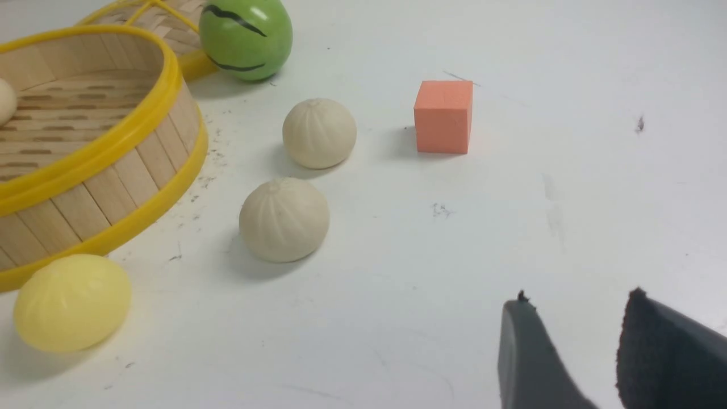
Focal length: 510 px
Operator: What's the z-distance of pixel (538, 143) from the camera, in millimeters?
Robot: 342
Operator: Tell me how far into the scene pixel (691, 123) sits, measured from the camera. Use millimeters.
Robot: 337
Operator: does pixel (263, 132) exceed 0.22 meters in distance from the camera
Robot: yes
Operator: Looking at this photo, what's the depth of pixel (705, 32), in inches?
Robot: 16.3
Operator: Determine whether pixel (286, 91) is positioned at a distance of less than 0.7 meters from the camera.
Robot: yes
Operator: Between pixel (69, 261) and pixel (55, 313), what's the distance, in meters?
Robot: 0.030
